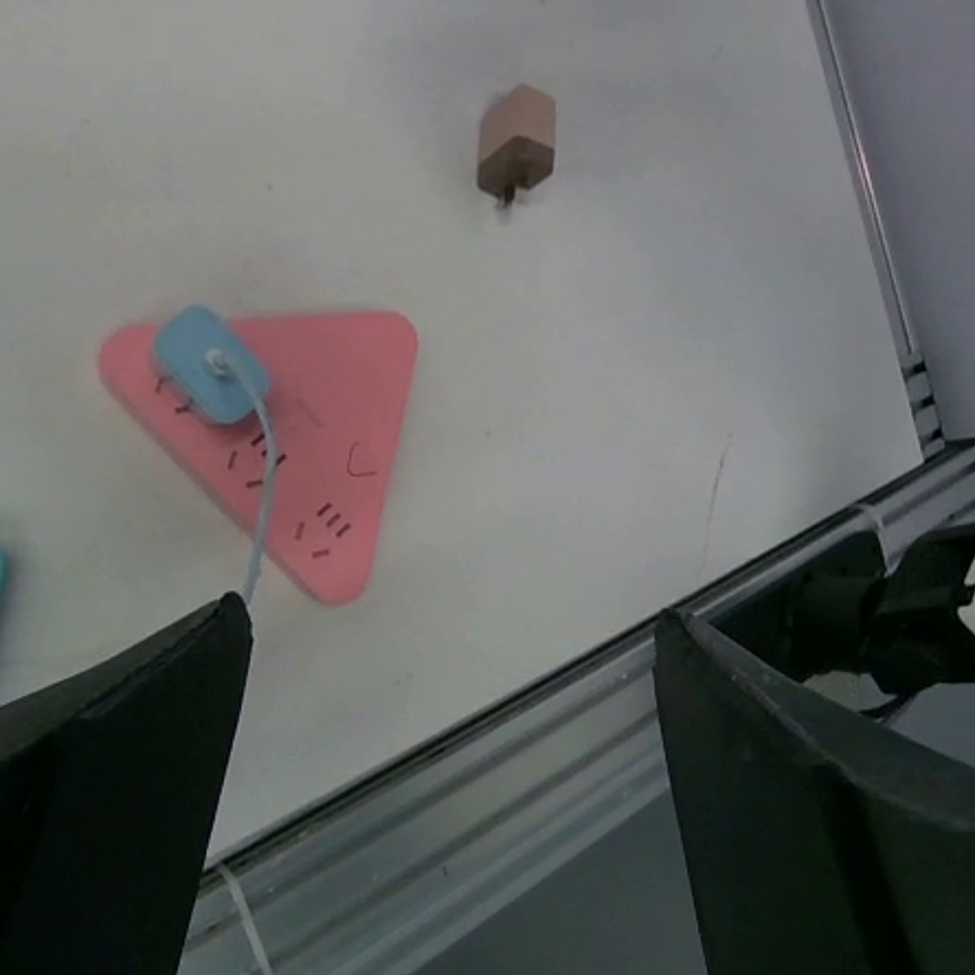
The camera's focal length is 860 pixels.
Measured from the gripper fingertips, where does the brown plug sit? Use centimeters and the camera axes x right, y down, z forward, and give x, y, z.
[2.2, -22.0, 29.6]

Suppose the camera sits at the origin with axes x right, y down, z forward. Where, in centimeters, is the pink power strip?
[-6.4, -6.8, 38.0]

